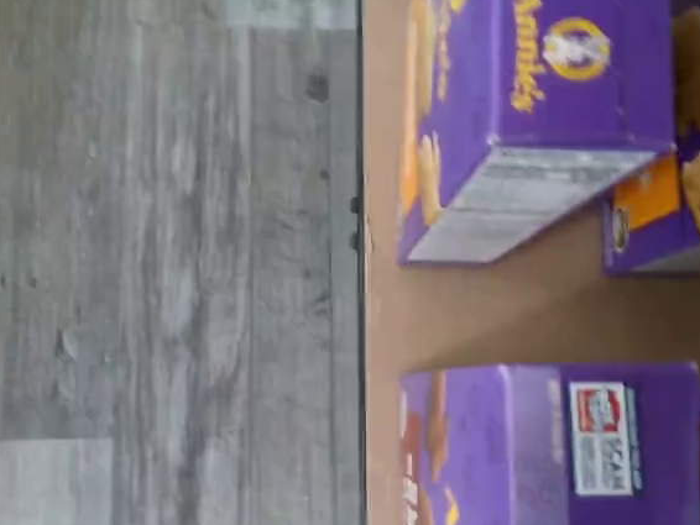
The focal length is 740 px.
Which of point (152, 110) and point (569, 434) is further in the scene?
point (152, 110)

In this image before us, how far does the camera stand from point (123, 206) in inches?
17.44

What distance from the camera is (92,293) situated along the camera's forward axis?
0.43 metres

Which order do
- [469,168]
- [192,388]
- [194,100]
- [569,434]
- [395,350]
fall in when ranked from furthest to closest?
[194,100] → [192,388] → [395,350] → [469,168] → [569,434]

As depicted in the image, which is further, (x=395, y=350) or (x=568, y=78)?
(x=395, y=350)

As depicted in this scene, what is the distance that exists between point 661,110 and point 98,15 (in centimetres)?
37.8

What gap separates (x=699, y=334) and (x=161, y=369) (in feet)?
0.95

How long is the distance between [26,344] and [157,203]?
0.354ft

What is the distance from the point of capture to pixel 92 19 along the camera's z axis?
1.512 feet

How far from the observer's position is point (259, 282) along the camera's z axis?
44.1cm

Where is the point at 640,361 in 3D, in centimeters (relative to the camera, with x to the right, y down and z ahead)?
(14.6, 5.0, 37.5)

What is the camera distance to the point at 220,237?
44.4 centimetres

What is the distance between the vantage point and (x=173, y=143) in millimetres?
451

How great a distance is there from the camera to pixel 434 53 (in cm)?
26.5

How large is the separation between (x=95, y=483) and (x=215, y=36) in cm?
27.2

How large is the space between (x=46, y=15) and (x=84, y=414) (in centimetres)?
24.1

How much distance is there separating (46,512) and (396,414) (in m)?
0.20

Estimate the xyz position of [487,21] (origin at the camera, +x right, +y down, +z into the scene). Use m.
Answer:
(0.035, -0.061, 0.190)

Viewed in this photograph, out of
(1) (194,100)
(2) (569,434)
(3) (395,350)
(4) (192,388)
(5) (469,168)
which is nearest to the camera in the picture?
(2) (569,434)

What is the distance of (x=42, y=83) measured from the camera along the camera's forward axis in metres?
0.45

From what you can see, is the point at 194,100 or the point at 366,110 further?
the point at 194,100

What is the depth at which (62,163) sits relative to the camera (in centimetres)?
44.5

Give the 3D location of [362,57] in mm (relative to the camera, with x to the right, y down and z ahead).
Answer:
(7, -110, 402)
